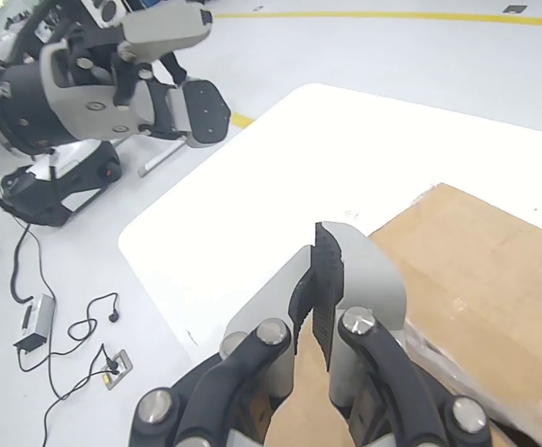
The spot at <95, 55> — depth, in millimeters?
Looking through the camera, the spot at <95, 55> is about 209 mm away.

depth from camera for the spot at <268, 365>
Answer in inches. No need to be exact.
The z-distance from the camera to the spot at <268, 365> is 3 in.

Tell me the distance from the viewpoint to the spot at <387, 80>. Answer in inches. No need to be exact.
In camera coordinates, the spot at <387, 80> has a depth of 71 in.

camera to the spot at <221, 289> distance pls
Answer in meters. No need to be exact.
Along the camera's viewing axis, the spot at <221, 289> is 0.50 m out.

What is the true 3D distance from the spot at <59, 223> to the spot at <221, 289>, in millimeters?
The Euclidean distance from the spot at <59, 223> to the spot at <221, 289> measures 1979 mm.

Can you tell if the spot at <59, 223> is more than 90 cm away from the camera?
Yes.

